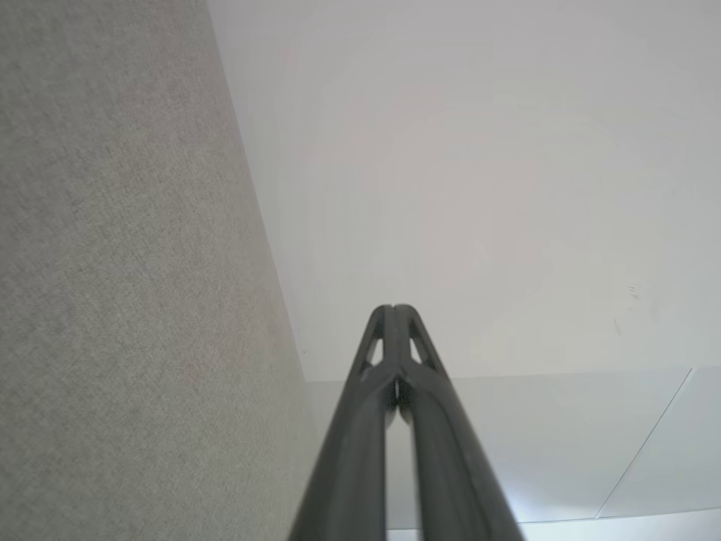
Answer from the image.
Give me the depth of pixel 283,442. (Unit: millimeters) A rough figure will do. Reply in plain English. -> It's 478 mm away.
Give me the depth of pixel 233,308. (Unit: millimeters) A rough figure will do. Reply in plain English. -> It's 345 mm away.
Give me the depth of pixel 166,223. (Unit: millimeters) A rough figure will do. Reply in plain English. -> It's 249 mm away.
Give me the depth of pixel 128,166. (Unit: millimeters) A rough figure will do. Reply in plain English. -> It's 217 mm away.
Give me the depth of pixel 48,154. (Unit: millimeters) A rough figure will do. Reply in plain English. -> It's 168 mm away.
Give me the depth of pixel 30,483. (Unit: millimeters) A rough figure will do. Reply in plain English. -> It's 160 mm away.
